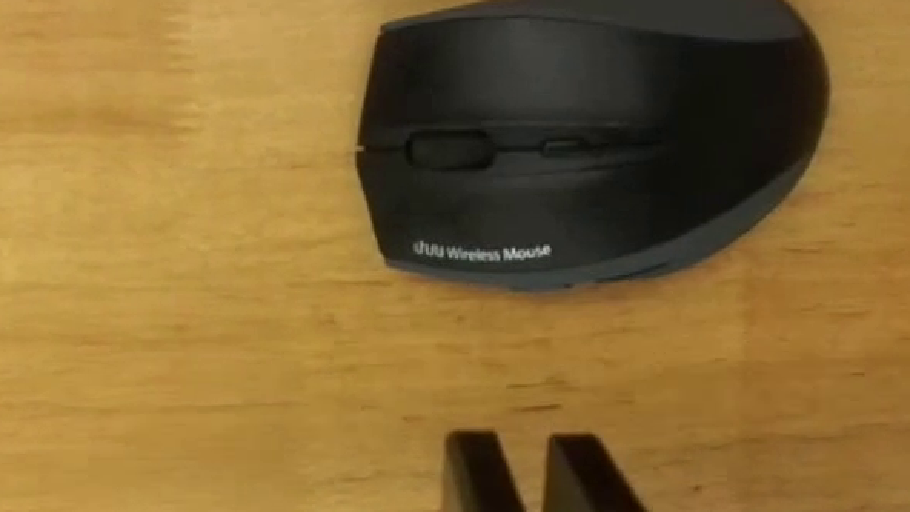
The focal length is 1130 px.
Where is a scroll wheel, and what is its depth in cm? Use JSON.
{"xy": [441, 148], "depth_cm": 23.6}
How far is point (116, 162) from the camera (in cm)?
26.0
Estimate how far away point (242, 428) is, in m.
0.281
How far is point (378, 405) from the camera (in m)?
0.280
